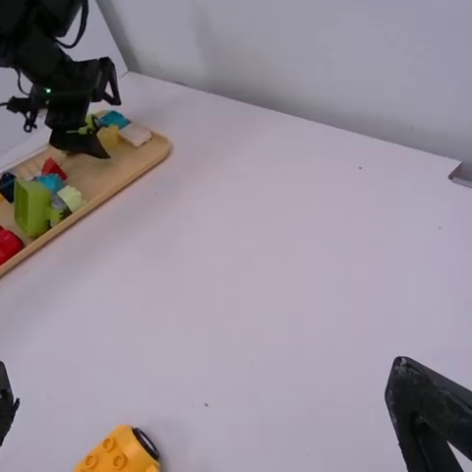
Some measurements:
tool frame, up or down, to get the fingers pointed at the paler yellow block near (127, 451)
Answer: The gripper should go down.
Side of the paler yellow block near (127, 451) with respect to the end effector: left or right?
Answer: From what I can see, left.
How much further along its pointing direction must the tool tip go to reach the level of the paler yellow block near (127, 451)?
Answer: About 10.3 cm along the axis.
